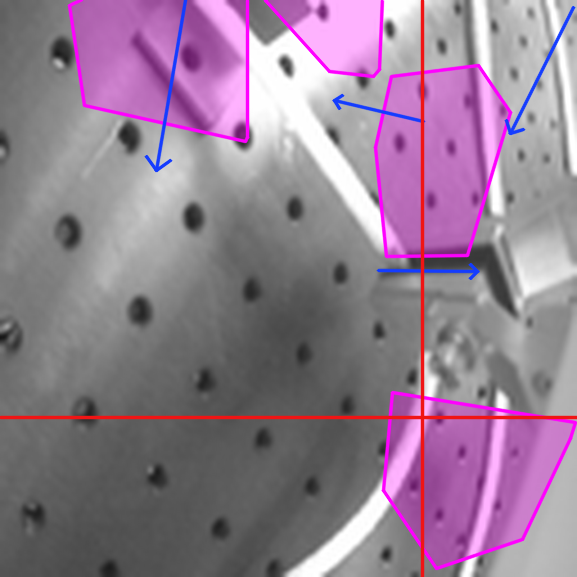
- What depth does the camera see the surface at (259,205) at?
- about 14.1 cm
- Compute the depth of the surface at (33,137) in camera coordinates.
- about 10.2 cm
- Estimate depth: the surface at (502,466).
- about 23.4 cm
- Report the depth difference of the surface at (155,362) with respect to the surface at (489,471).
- about -9.9 cm
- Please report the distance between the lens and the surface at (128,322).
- about 11.9 cm
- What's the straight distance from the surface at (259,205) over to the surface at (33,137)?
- about 6.7 cm
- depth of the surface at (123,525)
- about 11.9 cm
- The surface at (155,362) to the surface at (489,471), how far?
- about 17.8 cm
